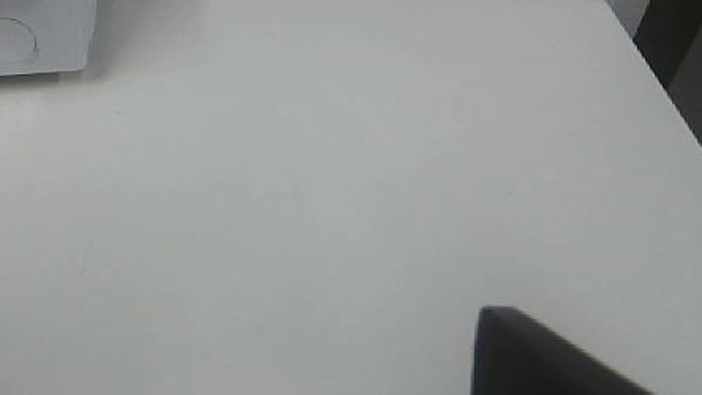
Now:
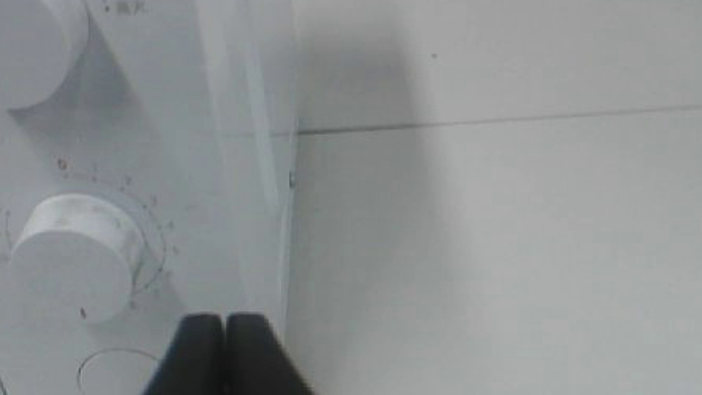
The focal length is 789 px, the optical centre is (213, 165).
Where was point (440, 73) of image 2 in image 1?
out of view
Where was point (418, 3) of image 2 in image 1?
out of view
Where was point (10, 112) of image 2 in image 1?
out of view
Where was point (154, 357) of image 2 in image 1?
[21, 23]
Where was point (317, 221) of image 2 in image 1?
out of view
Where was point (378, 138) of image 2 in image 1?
out of view
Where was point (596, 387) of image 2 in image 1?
[264, 45]
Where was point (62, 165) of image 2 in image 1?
out of view
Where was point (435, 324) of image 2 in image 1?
[185, 18]
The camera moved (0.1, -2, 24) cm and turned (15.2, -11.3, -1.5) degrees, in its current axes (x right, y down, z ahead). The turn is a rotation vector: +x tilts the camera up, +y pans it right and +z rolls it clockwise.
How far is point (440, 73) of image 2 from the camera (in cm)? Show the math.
Same point in image 1: out of view, so can't triangulate
Depth ≈ 53.9 cm
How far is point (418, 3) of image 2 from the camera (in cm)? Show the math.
Same point in image 1: out of view, so can't triangulate
Depth ≈ 64.6 cm
